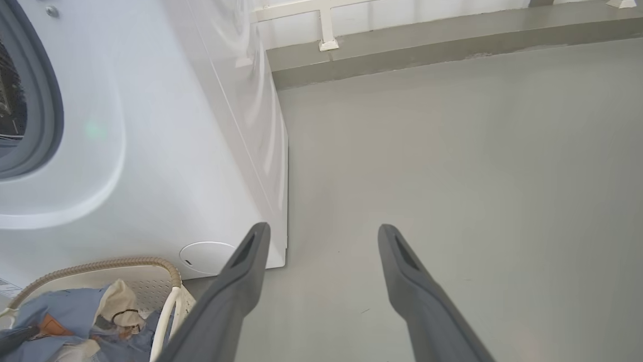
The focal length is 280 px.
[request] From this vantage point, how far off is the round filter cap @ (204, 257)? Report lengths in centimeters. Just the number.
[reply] 42.1
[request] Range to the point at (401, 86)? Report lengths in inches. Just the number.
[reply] 34.7
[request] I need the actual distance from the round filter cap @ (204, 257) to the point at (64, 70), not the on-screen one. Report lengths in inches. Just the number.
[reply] 11.6
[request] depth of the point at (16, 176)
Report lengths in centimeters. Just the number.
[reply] 31.0
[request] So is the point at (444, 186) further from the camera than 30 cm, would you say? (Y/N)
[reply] Y.
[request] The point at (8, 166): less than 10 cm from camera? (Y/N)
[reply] N.
